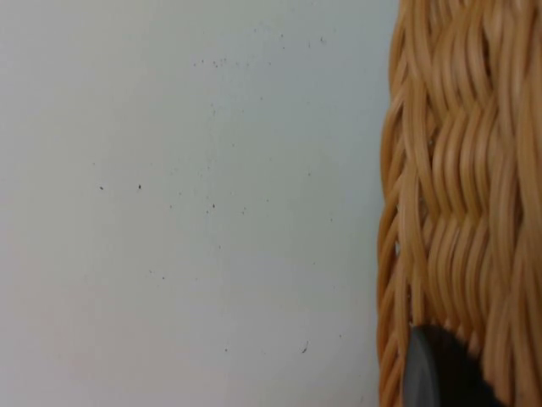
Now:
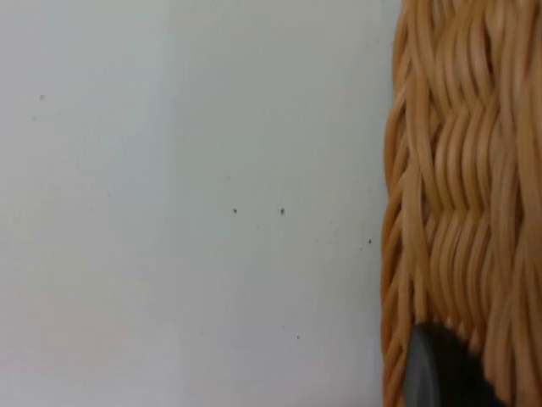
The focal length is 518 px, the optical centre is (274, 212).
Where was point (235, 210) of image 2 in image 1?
[102, 187]
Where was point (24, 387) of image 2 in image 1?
out of view
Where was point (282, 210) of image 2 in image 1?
[139, 185]
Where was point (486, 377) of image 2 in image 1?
on the gripper
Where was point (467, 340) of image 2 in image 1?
on the gripper
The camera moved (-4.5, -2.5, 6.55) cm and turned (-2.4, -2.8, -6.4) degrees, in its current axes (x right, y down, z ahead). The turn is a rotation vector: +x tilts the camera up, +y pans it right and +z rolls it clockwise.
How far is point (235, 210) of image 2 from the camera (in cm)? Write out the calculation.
In image 1: (102, 187)
Lens distortion: small
With the camera's turn undone = (102, 187) rotated by (2.4, 2.8, 6.4) degrees = (134, 148)
Shift in x = 134 - 235 = -101 px
Pixels from centre = 134 - 274 = -140 px
Depth = (focal length × move right - pixels from centre × move ahead) / shift = (518 × (-4.5) - (-140) × 6.55) / (-101) = (-2331 - (-917)) / (-101) = -1414 / (-101) = 14.0 cm
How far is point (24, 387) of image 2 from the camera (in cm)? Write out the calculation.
In image 1: out of view, so can't triangulate
Depth by eye ≈ 12.2 cm
